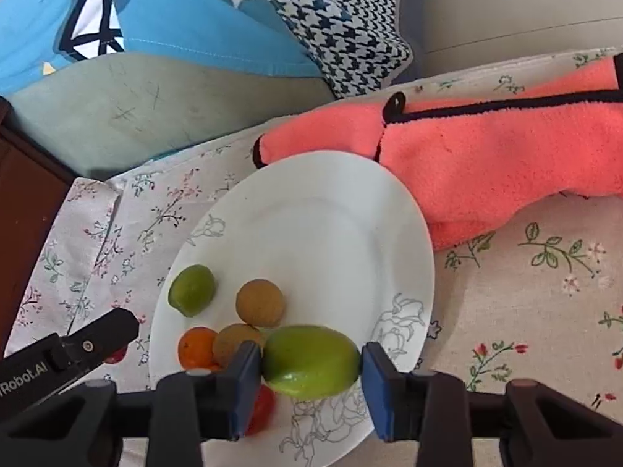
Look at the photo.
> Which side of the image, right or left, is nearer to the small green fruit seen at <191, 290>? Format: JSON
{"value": "left"}
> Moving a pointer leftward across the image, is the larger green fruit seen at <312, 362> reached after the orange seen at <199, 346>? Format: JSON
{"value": "no"}
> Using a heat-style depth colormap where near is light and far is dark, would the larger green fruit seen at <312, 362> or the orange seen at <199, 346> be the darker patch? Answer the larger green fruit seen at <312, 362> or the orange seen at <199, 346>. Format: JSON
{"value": "the orange"}
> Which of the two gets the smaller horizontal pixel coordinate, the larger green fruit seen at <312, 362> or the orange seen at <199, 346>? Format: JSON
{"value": "the orange"}
